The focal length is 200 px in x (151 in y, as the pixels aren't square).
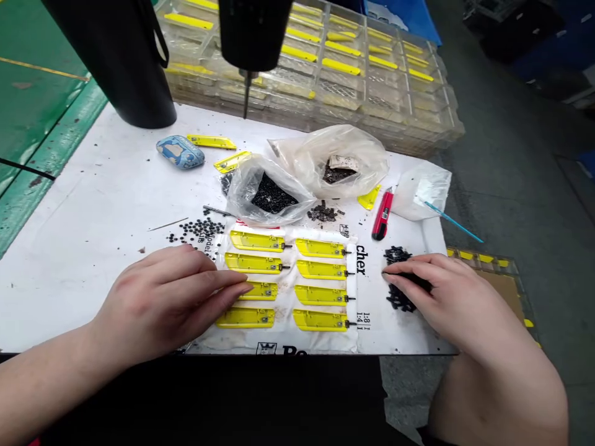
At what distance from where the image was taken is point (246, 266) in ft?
0.819

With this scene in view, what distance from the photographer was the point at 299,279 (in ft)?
0.879

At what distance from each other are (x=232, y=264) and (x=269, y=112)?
359 mm

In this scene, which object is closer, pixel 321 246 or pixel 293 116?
pixel 321 246

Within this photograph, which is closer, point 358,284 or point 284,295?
point 284,295

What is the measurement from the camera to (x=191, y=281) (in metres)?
0.146

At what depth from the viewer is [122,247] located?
0.681 ft

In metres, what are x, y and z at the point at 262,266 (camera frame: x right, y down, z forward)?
(-0.047, 0.078, 0.256)

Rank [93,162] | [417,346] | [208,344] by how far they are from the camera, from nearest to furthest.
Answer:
[208,344]
[93,162]
[417,346]

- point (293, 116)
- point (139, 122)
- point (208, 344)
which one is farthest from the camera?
point (293, 116)

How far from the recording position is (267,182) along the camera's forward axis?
300mm

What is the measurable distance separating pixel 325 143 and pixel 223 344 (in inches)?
15.17

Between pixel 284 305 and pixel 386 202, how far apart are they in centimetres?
28.4

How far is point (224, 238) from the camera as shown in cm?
25.4

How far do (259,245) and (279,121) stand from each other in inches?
12.64

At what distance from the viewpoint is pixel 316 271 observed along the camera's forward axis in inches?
11.09

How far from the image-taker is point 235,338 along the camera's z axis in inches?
8.48

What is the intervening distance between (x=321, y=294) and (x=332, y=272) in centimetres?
4.3

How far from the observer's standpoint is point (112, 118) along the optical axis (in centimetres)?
25.9

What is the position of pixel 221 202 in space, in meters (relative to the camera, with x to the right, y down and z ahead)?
(-0.110, -0.039, 0.270)

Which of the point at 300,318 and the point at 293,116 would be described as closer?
the point at 300,318

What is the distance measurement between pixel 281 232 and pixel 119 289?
19.4 centimetres

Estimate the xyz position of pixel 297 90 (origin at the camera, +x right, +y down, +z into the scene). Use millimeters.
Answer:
(-1, -275, 313)
